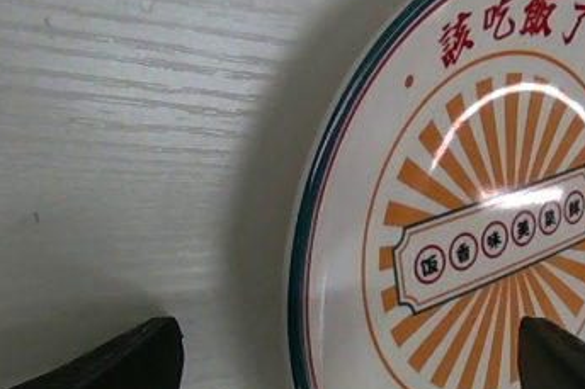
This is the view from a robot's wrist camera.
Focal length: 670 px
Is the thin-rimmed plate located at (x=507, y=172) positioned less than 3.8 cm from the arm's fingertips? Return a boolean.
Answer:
false
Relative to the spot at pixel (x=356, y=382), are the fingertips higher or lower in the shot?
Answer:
higher
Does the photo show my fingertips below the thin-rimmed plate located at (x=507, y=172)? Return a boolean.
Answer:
true
